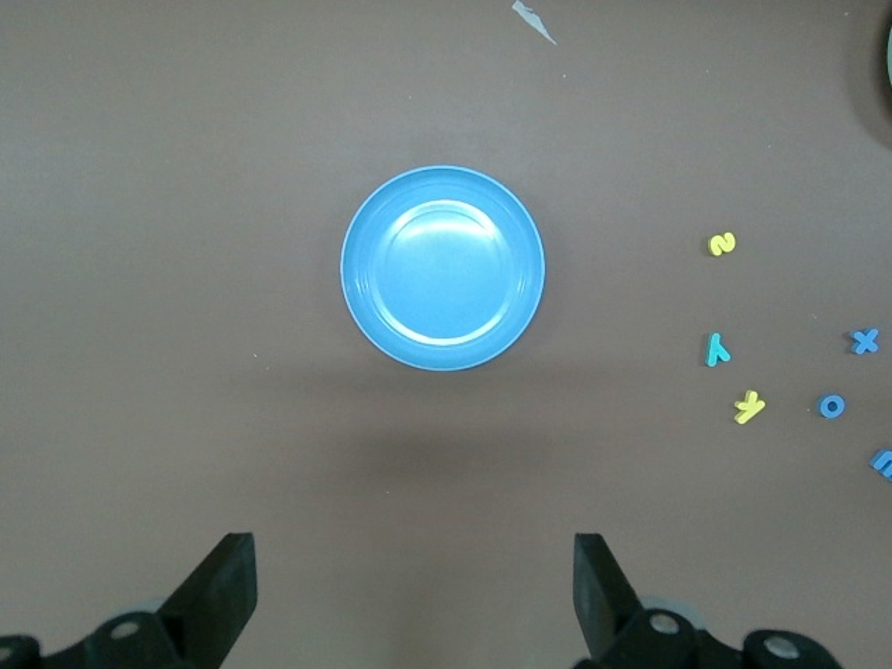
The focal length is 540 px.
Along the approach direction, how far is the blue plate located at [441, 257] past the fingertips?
38.4 cm more.

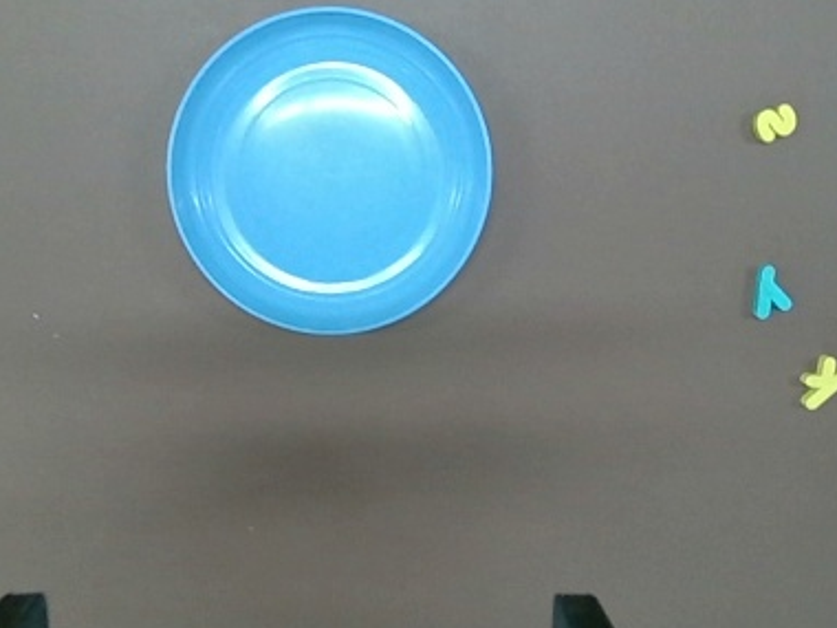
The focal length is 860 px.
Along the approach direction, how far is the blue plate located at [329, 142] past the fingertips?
37.9 cm more.

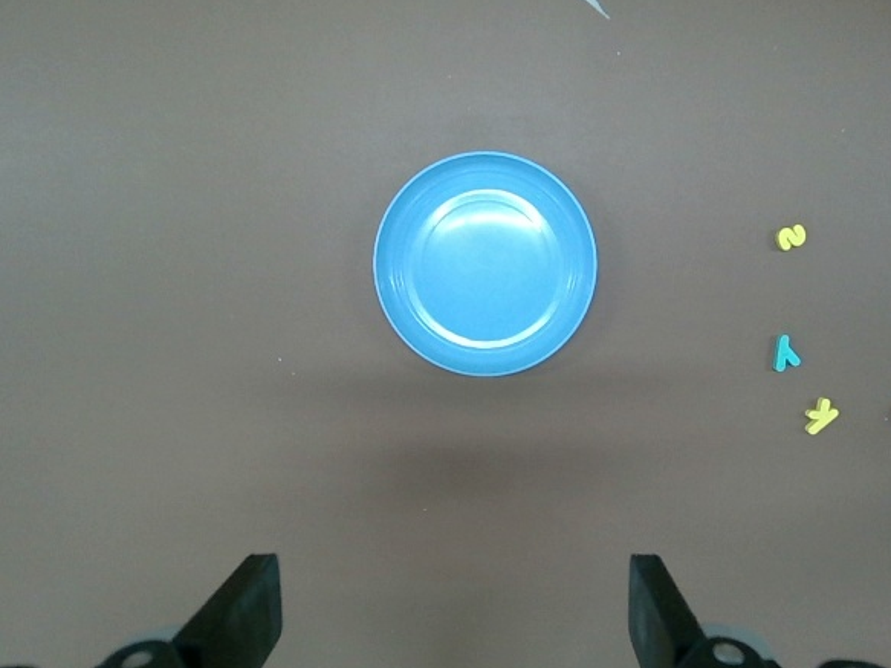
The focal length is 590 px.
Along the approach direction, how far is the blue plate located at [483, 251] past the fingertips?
38.5 cm more.

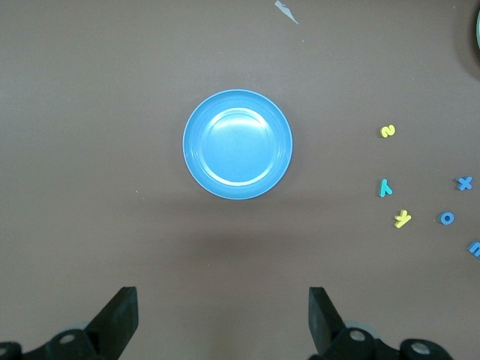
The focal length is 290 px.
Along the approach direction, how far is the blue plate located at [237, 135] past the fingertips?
38.5 cm more.

